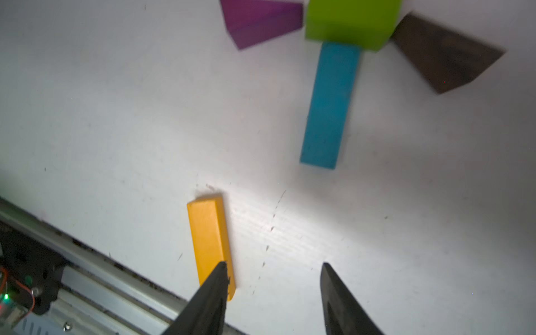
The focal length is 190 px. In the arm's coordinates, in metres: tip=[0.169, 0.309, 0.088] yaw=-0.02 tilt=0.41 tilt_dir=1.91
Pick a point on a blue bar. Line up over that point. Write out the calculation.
Blue bar: at (339, 56)
Where the gripper would land: (283, 217)
Gap right in the image ≈ 0.042 m
Gap up in the image ≈ 0.127 m
Image right, in the arm's axes = (cos(yaw), sin(yaw)) = (cos(-0.02), sin(-0.02)) = (1.000, -0.020)
Image up, in the arm's axes = (-sin(yaw), cos(yaw)) = (0.020, 1.000)
Move = gap right × image right + gap up × image up = 0.042 × (1.000, -0.020) + 0.127 × (0.020, 1.000) = (0.045, 0.126) m
Target = tip + move = (0.169, 0.309) + (0.045, 0.126) = (0.214, 0.435) m
Length of the move = √(0.045² + 0.126²) = 0.134 m
Lined up already (within 0.02 m)? 0.134 ≥ 0.02, so no
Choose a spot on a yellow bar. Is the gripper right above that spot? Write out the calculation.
Yellow bar: at (205, 210)
Where the gripper would land: (283, 217)
Gap right in the image ≈ -0.069 m
Gap up in the image ≈ 0.008 m
Image right, in the arm's axes = (cos(yaw), sin(yaw)) = (cos(-0.02), sin(-0.02)) = (1.000, -0.020)
Image up, in the arm's axes = (-sin(yaw), cos(yaw)) = (0.020, 1.000)
Move = gap right × image right + gap up × image up = -0.069 × (1.000, -0.020) + 0.008 × (0.020, 1.000) = (-0.069, 0.009) m
Target = tip + move = (0.169, 0.309) + (-0.069, 0.009) = (0.100, 0.318) m
Length of the move = √((-0.069)² + 0.009²) = 0.070 m
Lined up (within 0.02 m)? 0.070 ≥ 0.02, so no
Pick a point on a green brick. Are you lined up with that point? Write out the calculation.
Green brick: at (360, 22)
Where the gripper would land: (283, 217)
Gap right in the image ≈ 0.053 m
Gap up in the image ≈ 0.142 m
Image right, in the arm's axes = (cos(yaw), sin(yaw)) = (cos(-0.02), sin(-0.02)) = (1.000, -0.020)
Image up, in the arm's axes = (-sin(yaw), cos(yaw)) = (0.020, 1.000)
Move = gap right × image right + gap up × image up = 0.053 × (1.000, -0.020) + 0.142 × (0.020, 1.000) = (0.056, 0.141) m
Target = tip + move = (0.169, 0.309) + (0.056, 0.141) = (0.225, 0.450) m
Length of the move = √(0.056² + 0.141²) = 0.152 m
Lined up (within 0.02 m)? 0.152 ≥ 0.02, so no
